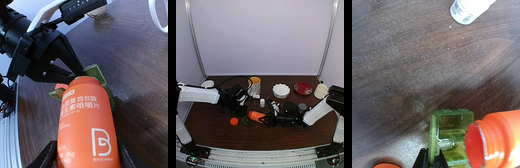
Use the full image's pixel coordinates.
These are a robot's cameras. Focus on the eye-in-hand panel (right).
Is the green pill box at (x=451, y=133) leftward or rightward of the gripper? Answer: I'd say right.
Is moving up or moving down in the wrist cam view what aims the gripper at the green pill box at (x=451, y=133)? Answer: Up, in the image.
